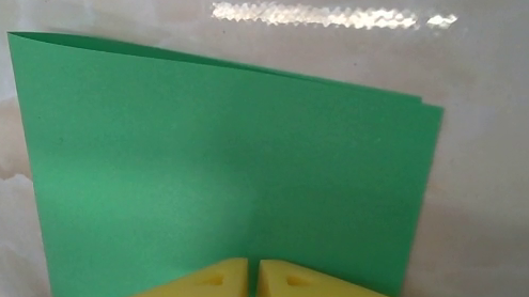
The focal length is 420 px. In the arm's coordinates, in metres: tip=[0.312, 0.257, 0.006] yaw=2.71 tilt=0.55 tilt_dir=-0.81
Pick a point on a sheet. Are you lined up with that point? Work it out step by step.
Sheet: pixel (223, 168)
Where the gripper would land: (258, 277)
Offset right in the image: about -0.006 m
Offset up in the image: about 0.026 m
Image right, in the arm's axes = (cos(yaw), sin(yaw)) = (cos(2.71), sin(2.71)) = (-0.908, 0.418)
Image up, in the arm's axes = (-sin(yaw), cos(yaw)) = (-0.418, -0.908)
Move = offset right * image right + offset up * image up = -0.006 * (-0.908, 0.418) + 0.026 * (-0.418, -0.908) = (-0.005, -0.026) m
Goal = tip + move = (0.312, 0.257) + (-0.005, -0.026) = (0.307, 0.231) m
Length of the move = sqrt((-0.005)^2 + (-0.026)^2) = 0.026 m
Lined up (within 0.02 m)? 0.026 >= 0.02, so no
